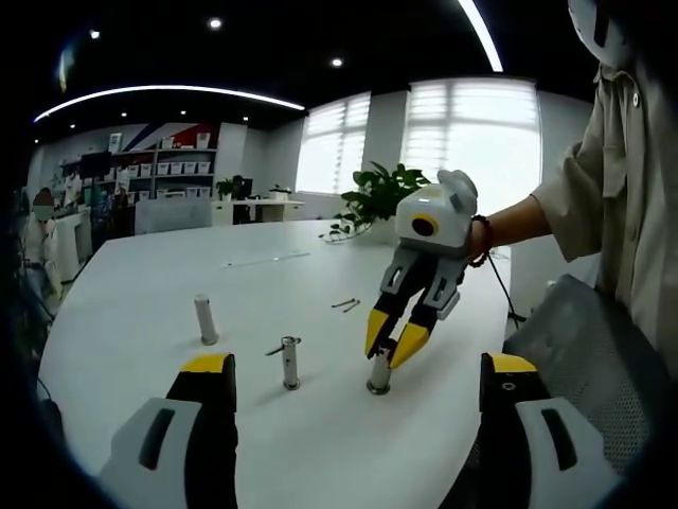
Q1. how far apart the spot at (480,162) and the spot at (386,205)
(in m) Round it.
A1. My estimate is 1.9 m.

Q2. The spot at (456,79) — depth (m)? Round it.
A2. I'd say 1.9 m.

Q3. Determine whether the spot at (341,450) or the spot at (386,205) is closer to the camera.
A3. Pretty sure it's the spot at (341,450).

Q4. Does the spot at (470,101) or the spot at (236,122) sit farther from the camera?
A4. Farther: the spot at (236,122)

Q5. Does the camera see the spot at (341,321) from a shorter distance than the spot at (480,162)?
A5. Yes

